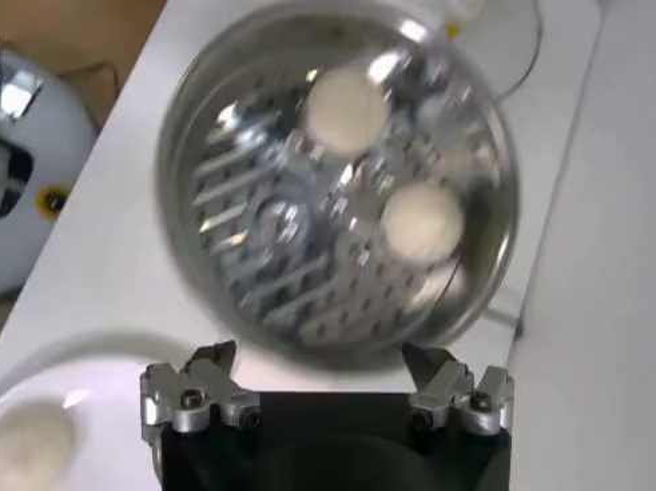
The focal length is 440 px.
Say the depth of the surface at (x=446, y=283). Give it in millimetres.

422 mm.

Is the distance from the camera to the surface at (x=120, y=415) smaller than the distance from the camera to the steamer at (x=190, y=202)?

No.

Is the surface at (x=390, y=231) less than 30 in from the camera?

Yes.

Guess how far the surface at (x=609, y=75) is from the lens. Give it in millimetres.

642 mm.

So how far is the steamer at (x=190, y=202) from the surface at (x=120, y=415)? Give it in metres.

0.263 m.

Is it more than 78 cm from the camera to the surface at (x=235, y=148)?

No.

